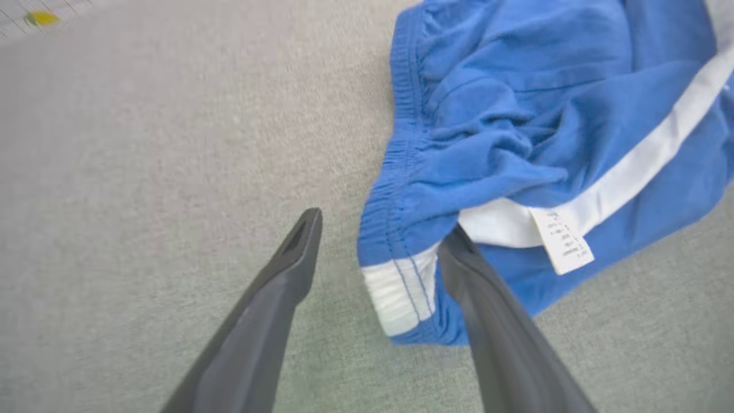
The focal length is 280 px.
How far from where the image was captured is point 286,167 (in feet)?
0.53

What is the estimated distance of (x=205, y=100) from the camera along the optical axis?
7.41 inches

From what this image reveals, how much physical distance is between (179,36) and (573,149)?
0.29 meters

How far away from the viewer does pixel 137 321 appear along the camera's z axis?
131 mm

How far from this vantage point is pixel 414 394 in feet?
0.40

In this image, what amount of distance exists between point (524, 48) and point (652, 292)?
0.14 meters

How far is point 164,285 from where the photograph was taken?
0.14 meters

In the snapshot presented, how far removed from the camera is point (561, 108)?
12.8 centimetres

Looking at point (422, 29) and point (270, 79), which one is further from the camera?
point (270, 79)

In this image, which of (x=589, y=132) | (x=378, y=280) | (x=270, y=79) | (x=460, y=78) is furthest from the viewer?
(x=270, y=79)

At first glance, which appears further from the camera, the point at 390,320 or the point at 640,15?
the point at 640,15

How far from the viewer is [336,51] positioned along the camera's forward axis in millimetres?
203

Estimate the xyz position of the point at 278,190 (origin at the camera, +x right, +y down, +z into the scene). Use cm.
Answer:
(-4.8, -0.2, 15.6)

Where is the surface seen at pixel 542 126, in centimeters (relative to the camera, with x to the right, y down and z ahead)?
(8.4, -3.2, 12.9)

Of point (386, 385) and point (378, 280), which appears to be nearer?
point (378, 280)

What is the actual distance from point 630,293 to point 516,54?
13.4 centimetres

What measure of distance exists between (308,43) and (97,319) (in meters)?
0.21

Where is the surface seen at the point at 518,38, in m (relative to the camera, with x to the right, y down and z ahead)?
(0.079, -0.080, 0.141)

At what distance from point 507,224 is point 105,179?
22.2 centimetres

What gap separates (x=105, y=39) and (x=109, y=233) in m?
0.20

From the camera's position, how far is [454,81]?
0.14 meters

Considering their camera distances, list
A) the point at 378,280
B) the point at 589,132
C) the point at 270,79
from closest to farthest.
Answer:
the point at 378,280, the point at 589,132, the point at 270,79

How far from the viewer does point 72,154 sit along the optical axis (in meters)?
0.18
